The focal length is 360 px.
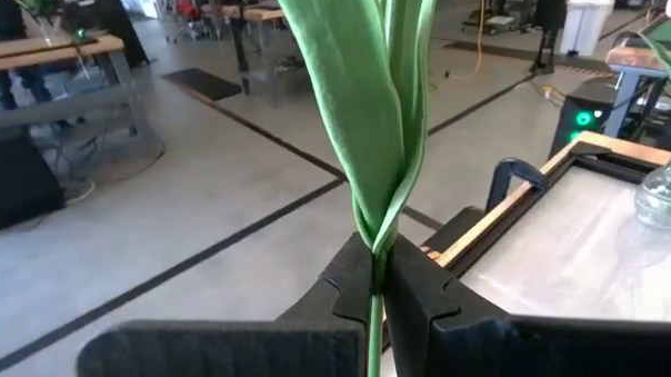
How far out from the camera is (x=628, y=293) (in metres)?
0.442

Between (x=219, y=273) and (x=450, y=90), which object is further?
(x=450, y=90)

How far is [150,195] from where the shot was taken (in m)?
2.341

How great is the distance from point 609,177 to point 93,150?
330.7 cm

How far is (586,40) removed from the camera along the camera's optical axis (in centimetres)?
392.5

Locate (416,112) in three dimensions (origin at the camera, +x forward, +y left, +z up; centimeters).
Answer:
(9.6, -2.2, 2.0)

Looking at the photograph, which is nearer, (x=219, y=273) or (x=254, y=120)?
(x=219, y=273)

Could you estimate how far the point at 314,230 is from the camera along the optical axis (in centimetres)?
193.0

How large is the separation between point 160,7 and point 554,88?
17.068 feet

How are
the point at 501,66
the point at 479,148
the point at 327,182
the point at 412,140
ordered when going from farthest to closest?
the point at 501,66
the point at 479,148
the point at 327,182
the point at 412,140

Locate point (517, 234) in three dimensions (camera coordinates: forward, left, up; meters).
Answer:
(0.548, -0.281, -0.070)

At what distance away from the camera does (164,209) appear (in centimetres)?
218.8

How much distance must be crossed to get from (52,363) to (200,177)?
1329 millimetres

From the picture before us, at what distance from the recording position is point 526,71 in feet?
12.532

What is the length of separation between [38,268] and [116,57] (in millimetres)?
1361

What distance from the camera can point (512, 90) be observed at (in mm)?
3422

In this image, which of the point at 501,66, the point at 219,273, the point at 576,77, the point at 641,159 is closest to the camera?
the point at 641,159

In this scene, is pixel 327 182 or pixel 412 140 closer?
pixel 412 140

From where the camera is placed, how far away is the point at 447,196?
6.926 feet

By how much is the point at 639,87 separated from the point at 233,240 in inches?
76.39

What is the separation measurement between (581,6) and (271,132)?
3.625m

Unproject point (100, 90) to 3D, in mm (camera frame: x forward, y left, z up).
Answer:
(2419, 1566, 652)

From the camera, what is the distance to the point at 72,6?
2.425m
